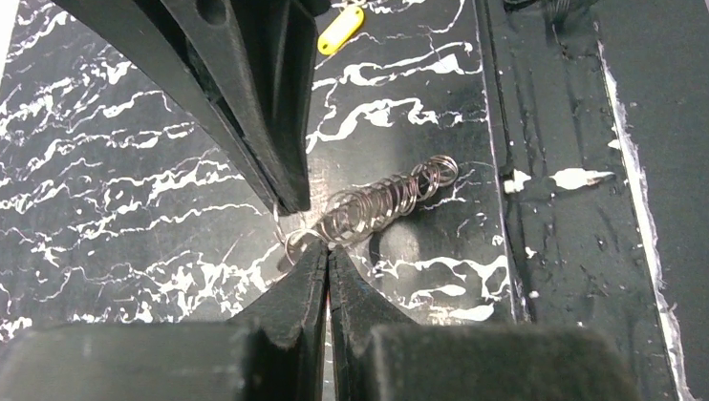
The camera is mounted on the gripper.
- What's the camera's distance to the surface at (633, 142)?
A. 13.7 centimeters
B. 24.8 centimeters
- B.
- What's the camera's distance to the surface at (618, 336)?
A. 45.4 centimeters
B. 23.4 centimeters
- B.
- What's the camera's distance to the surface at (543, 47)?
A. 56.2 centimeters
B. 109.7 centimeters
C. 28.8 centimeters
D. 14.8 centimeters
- C.
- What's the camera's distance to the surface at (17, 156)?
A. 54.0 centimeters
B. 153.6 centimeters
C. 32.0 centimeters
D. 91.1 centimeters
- A.
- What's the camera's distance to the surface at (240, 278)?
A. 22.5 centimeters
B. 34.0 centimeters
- B.
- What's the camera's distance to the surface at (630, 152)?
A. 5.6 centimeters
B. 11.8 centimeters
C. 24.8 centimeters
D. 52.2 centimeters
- C.
